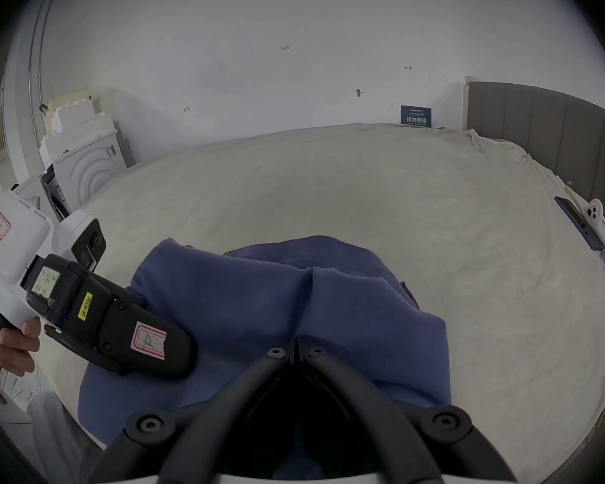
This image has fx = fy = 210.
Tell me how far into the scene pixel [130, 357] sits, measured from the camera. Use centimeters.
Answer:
It's about 7.3 cm away.
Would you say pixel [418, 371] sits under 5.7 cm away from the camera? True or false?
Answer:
false
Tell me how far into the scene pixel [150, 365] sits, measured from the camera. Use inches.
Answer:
Estimated at 3.1 in.
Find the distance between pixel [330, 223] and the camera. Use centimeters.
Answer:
I'd estimate 22.9 cm.
